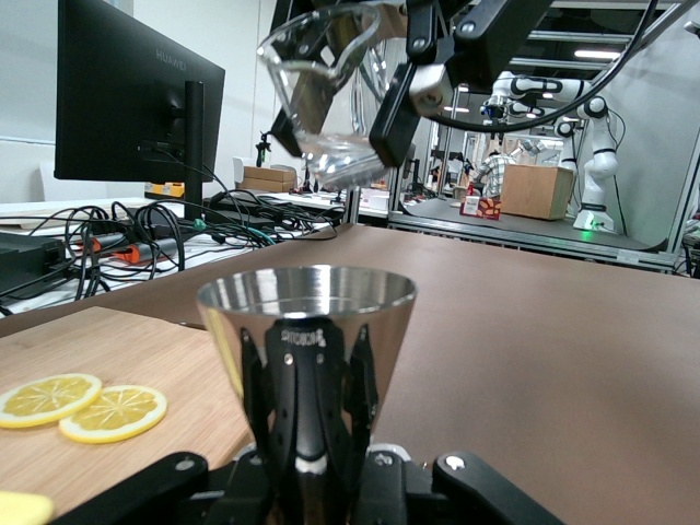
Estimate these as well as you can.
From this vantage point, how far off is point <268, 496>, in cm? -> 10.0 cm
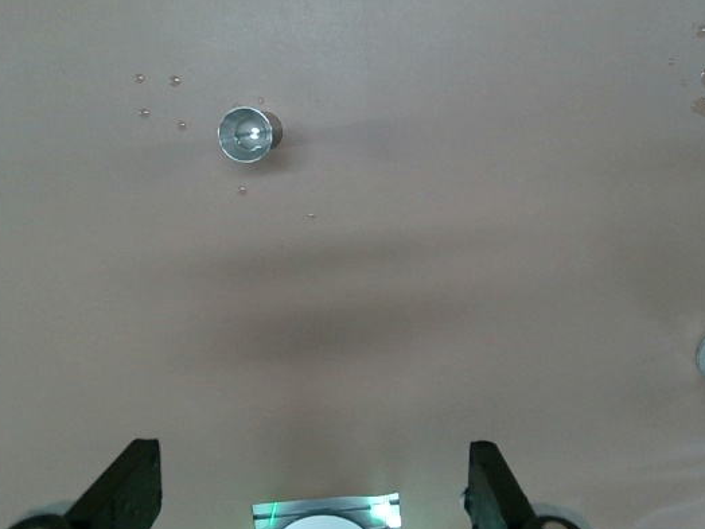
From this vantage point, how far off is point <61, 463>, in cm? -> 66.4 cm
